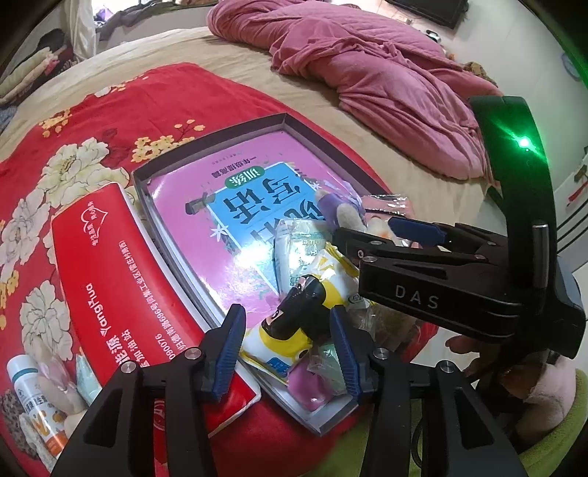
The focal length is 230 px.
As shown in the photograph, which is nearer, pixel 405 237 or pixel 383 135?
pixel 405 237

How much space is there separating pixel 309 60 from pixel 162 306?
1.800 feet

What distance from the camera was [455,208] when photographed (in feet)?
1.113

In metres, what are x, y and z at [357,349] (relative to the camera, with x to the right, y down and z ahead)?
(0.026, 0.038, 0.079)

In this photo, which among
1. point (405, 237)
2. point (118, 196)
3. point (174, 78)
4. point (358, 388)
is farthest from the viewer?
point (174, 78)

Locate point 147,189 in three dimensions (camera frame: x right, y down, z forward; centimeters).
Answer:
(-15.6, -6.8, 20.6)

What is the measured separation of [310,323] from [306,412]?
0.267ft

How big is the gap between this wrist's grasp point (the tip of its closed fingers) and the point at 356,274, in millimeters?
61

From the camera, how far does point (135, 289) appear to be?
9.9 cm

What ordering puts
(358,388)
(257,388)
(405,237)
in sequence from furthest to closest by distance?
(405,237) → (257,388) → (358,388)

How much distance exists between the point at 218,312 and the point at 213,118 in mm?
295

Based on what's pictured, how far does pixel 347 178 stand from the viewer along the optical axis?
10.77 inches

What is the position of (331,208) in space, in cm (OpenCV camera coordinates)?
(3.4, -3.5, 18.3)

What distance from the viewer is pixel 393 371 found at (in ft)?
0.207

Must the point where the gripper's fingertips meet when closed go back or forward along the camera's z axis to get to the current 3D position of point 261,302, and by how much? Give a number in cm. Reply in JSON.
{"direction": "forward", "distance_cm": 5.9}

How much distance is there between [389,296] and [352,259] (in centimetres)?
5.4

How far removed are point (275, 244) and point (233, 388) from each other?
0.432 ft

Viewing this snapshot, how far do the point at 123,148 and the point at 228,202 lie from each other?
0.211 meters

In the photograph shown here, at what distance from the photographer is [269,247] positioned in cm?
21.4

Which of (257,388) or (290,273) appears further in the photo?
(290,273)

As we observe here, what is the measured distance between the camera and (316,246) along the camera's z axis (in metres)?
0.194

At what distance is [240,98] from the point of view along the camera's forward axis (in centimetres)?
33.9

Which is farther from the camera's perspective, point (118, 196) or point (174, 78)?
point (174, 78)

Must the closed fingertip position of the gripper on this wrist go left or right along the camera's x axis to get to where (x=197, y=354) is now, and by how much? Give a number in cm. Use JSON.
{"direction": "left", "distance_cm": 3.4}

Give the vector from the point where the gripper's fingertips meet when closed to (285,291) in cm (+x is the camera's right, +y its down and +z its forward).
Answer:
(-0.3, -0.2, 5.0)

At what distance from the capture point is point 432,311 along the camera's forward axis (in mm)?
79

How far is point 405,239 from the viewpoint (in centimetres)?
18.3
